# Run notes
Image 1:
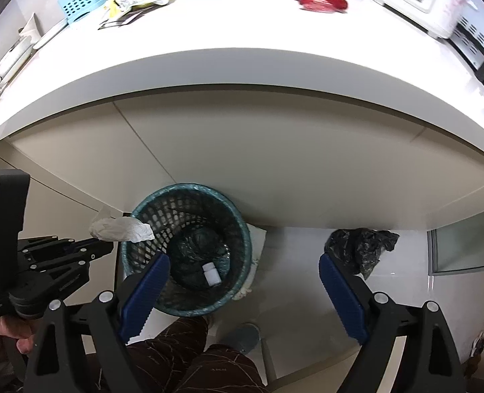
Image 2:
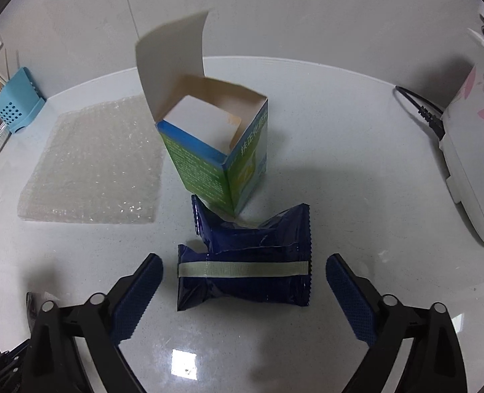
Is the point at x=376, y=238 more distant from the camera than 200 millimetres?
no
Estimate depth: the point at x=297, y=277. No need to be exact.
~118 millimetres
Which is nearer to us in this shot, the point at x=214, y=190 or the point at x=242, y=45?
the point at x=214, y=190
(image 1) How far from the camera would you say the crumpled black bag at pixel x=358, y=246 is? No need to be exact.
~710 millimetres
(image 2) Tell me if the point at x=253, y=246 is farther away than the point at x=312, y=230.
no
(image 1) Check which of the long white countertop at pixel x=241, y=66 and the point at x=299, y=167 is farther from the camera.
the point at x=299, y=167
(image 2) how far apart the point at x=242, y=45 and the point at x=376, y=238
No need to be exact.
~286 millimetres
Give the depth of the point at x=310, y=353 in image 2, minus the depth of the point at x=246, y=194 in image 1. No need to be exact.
-367 millimetres
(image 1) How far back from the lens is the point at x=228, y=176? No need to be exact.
~385 millimetres
